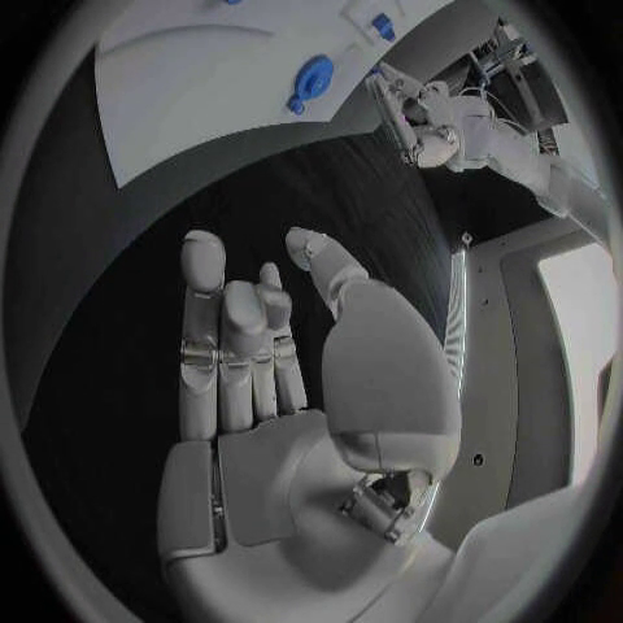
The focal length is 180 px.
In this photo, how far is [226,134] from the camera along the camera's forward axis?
0.513ft

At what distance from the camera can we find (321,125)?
29.6cm

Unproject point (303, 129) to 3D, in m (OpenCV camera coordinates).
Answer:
(-0.007, -0.283, 0.268)

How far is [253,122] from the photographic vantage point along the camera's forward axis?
0.170 metres

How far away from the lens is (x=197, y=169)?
171 mm

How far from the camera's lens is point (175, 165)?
0.450 feet

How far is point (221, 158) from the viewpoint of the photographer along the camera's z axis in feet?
0.626

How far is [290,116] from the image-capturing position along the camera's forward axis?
205 mm

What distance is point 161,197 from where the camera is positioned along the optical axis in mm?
154

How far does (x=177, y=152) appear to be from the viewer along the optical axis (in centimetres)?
12.0
